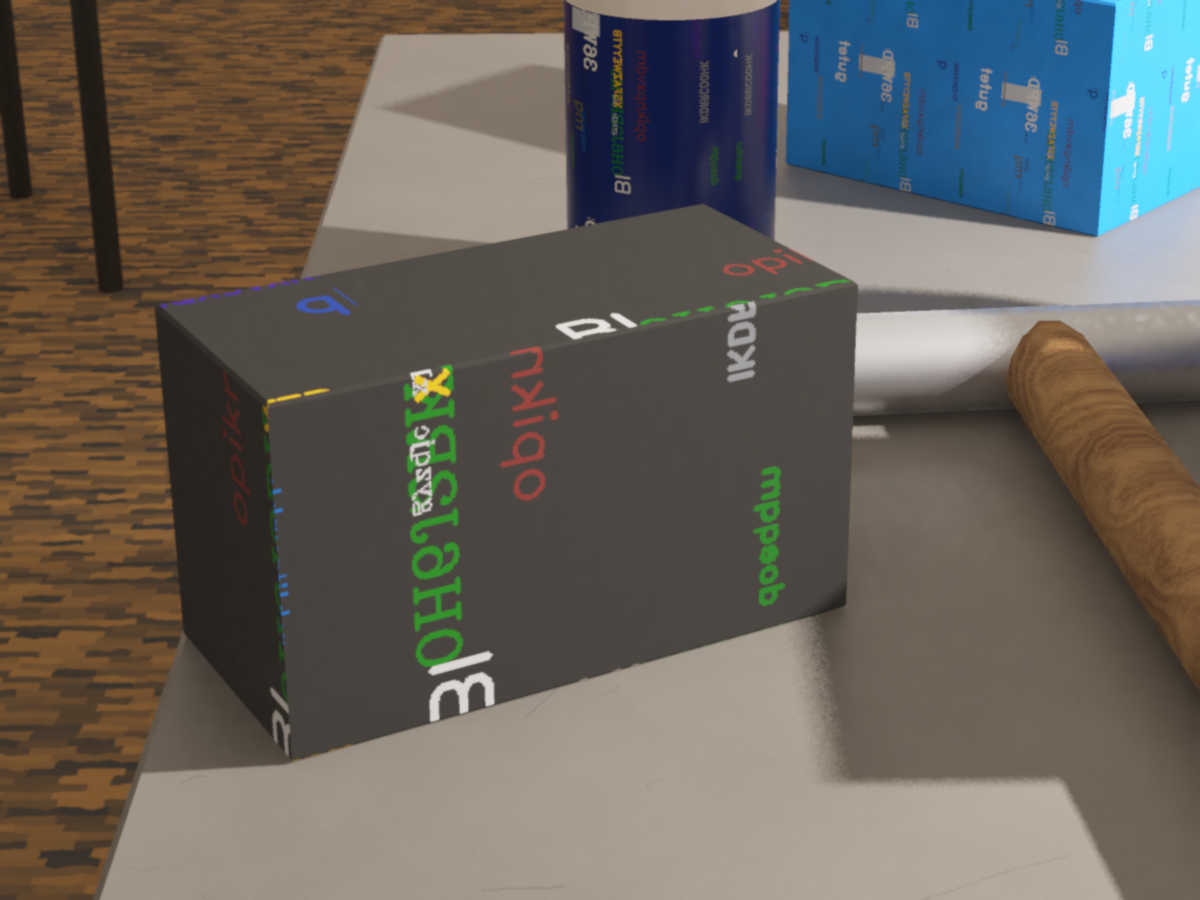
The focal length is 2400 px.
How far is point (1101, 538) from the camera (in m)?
0.539
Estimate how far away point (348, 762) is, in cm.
47.0
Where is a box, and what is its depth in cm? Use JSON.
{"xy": [505, 467], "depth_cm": 46.9}
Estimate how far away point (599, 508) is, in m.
0.484
